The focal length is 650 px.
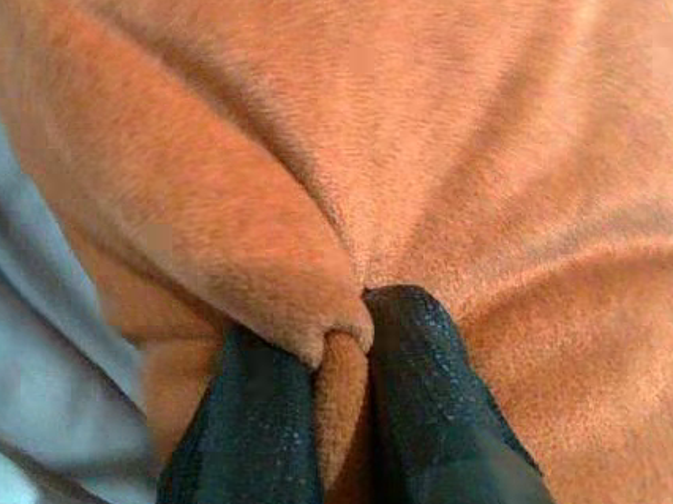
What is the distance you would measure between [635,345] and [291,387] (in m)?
0.072

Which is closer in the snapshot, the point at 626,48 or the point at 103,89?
the point at 103,89

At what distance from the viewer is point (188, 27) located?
0.262 feet

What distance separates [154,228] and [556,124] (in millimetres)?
73

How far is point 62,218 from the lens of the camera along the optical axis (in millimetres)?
94

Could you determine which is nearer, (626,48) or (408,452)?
(408,452)

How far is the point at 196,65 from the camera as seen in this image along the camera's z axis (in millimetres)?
79

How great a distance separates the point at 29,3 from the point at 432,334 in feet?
0.216

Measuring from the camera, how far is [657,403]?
4.37 inches

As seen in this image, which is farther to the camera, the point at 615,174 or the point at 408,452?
the point at 615,174

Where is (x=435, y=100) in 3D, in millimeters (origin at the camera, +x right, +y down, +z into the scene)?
(15, -23, 102)

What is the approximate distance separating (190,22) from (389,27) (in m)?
0.030

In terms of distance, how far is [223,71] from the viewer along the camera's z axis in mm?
79

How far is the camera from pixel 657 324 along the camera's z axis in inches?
4.64

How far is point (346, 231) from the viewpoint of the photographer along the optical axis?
0.269 feet

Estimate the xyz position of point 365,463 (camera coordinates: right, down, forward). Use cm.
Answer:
(0.3, 2.3, 7.0)

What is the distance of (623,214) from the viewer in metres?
0.120

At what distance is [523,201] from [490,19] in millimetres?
29

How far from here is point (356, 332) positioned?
0.072 meters

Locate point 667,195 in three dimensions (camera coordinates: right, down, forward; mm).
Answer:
(62, -11, 128)
